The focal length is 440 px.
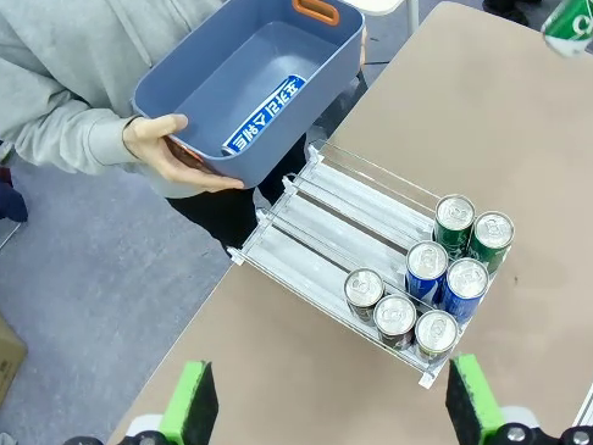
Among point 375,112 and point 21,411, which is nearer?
point 375,112

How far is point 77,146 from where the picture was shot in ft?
1.81

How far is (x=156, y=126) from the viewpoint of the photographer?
19.43 inches

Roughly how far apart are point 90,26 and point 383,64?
5.952 feet

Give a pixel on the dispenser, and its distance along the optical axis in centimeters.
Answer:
[343, 222], 71.8 centimeters

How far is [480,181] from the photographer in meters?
0.69

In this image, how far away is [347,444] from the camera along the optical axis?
0.57m

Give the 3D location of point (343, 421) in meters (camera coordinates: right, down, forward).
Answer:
(0.064, 0.286, 0.584)

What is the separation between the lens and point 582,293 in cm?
57.2

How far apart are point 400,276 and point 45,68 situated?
0.61 metres

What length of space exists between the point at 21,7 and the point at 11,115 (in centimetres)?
15.6

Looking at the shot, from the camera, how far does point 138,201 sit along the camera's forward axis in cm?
201.9

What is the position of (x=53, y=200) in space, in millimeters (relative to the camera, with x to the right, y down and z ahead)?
(-1356, -125, 2183)

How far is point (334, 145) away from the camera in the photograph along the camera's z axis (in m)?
0.79

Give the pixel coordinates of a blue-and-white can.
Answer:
(266, 116)

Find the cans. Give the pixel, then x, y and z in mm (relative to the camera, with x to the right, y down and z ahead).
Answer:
[428,288], at (167, 83, 533)

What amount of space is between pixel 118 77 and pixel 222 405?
51.3cm

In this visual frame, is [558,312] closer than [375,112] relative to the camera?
Yes

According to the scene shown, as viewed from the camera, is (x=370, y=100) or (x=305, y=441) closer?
(x=305, y=441)

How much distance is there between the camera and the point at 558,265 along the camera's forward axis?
0.60 meters

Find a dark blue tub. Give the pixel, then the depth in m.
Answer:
[247, 74], 0.639 m
